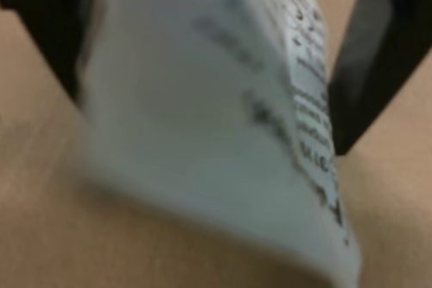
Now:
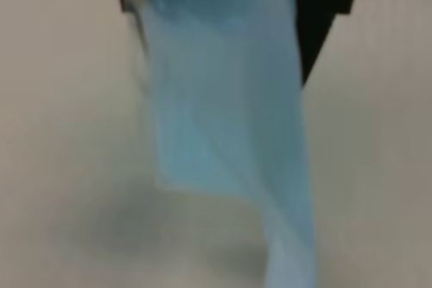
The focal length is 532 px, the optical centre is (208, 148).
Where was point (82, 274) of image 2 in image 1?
out of view
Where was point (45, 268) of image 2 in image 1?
out of view
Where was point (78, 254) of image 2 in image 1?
out of view
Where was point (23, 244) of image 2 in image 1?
out of view
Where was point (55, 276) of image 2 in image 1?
out of view
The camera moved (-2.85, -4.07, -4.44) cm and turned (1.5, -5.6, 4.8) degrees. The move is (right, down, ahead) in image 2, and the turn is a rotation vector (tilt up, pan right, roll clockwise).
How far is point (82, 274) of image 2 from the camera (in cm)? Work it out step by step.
Same point in image 1: out of view, so can't triangulate
Depth by eye ~ 16.4 cm
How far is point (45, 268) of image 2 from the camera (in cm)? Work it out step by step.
Same point in image 1: out of view, so can't triangulate
Depth by eye ~ 16.5 cm
